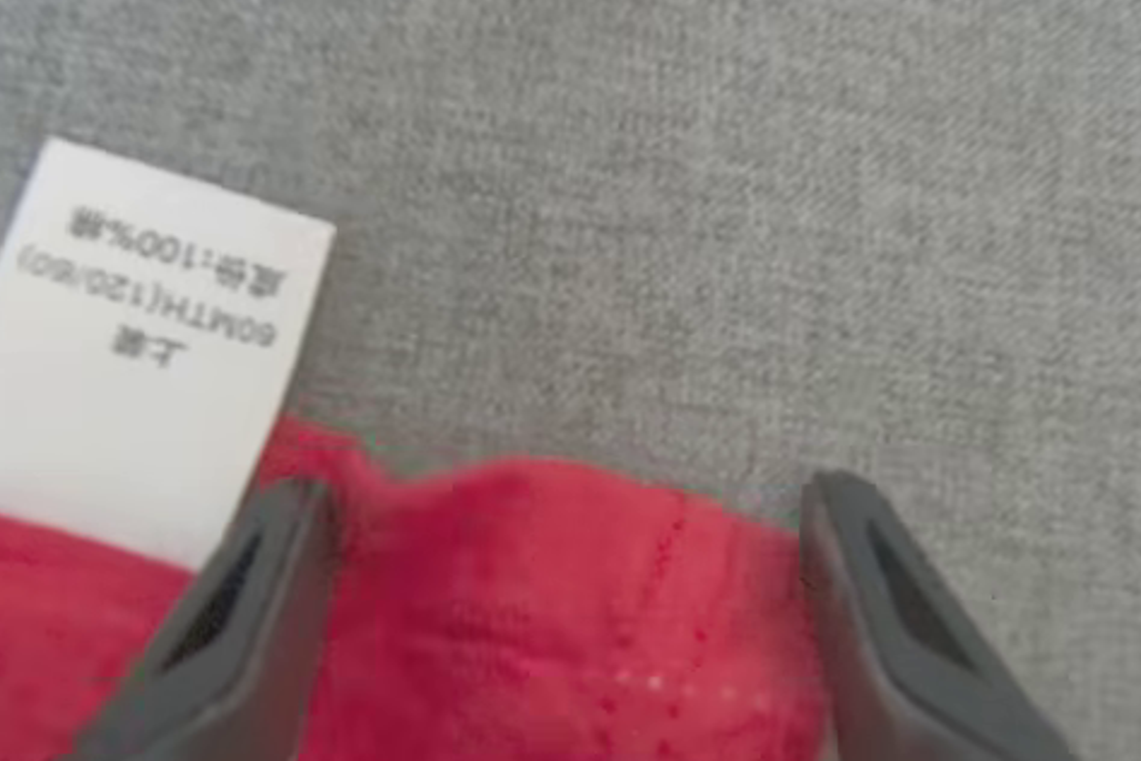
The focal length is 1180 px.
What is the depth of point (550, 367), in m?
0.105
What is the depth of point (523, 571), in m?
0.096
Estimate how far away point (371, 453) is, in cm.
10.1
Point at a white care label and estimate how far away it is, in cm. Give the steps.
Position in the image: (119, 350)
Edge pixels: (60, 530), (176, 175)
Size in pixels = √((176 - 60)² + (530 - 175)²) = 373 px
True size ≈ 3.2 cm
Depth = focal length × true size / size in pixels = 1180 × 3.2 / 373 = 10.1 cm
